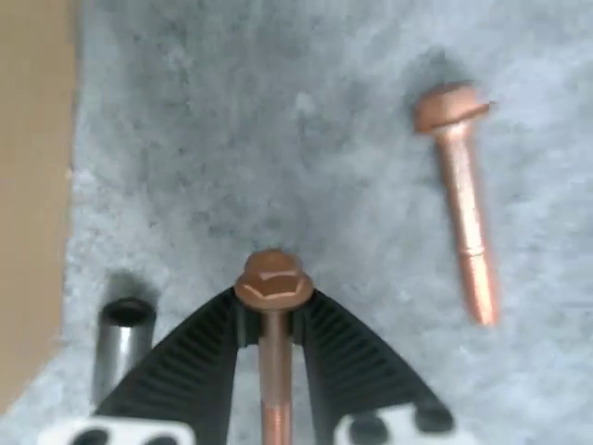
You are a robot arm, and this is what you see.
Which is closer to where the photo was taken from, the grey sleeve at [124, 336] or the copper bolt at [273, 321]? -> the copper bolt
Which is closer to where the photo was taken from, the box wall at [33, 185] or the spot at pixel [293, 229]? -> the box wall at [33, 185]
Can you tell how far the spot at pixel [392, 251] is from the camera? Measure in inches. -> approx. 5 in
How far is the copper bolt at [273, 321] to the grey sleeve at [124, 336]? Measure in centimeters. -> approx. 5 cm
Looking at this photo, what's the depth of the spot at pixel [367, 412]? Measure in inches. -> approx. 3 in
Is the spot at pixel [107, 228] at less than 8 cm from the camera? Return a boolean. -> false
